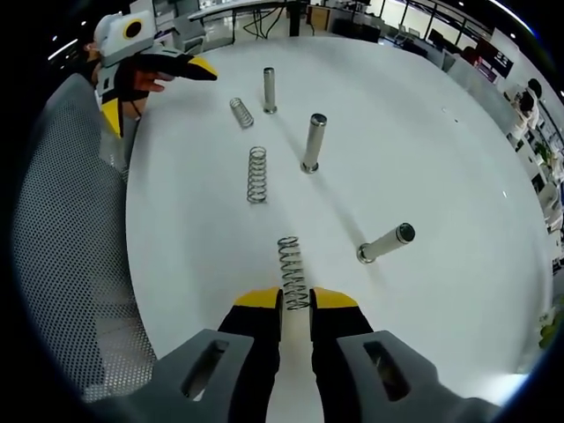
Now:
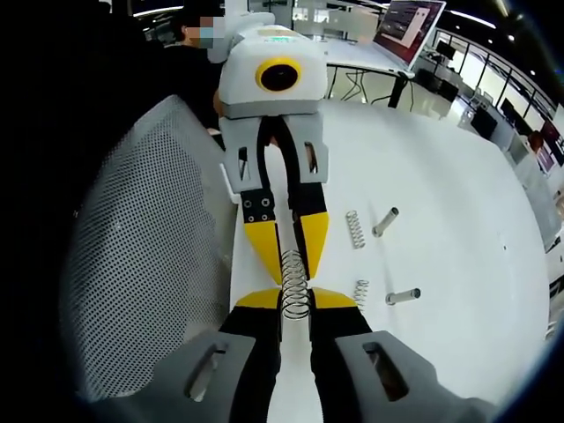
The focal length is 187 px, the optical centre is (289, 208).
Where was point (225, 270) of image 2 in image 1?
hidden
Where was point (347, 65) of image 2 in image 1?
[226, 9]
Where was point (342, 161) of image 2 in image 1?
[228, 77]
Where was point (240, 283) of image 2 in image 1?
[132, 208]
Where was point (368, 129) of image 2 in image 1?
[259, 53]
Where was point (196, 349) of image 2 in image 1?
on the gripper
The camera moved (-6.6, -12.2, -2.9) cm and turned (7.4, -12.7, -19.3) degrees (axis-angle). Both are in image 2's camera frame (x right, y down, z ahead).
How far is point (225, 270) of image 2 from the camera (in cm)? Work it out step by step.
In image 1: hidden, so can't triangulate
Depth by eye ≈ 25.7 cm
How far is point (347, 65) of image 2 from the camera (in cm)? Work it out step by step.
In image 1: (226, 9)
Lens distortion: too large to triangulate
Depth by eye ≈ 31.4 cm
